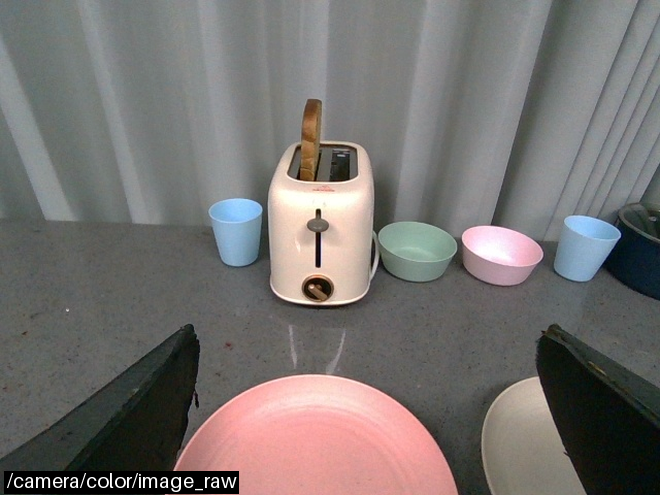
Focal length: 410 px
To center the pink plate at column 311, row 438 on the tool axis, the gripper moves 26 millimetres left and 281 millimetres down.
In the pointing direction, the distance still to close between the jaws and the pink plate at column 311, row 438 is 175 millimetres.
